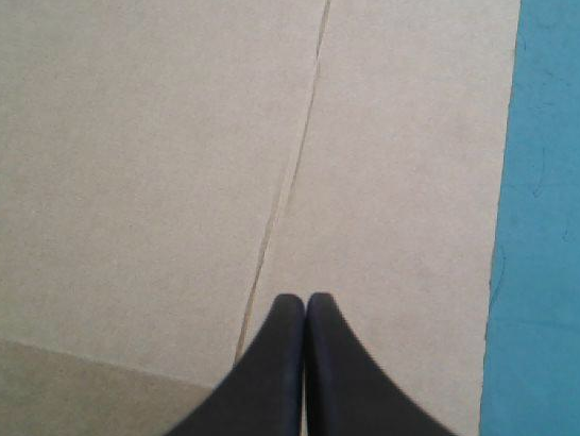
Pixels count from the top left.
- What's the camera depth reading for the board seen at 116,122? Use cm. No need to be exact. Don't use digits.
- twenty-six centimetres
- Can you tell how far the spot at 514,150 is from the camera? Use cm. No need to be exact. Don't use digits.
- twenty-five centimetres
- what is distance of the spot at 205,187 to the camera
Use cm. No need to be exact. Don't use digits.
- twenty-five centimetres
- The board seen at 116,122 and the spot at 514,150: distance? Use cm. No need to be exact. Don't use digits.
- twenty centimetres
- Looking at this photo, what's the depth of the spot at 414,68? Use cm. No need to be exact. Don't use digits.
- twenty-seven centimetres
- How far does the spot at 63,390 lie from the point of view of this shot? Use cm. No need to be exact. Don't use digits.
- twenty-three centimetres
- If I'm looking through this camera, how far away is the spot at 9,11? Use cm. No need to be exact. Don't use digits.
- twenty-eight centimetres
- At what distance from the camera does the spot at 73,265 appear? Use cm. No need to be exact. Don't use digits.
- twenty-four centimetres
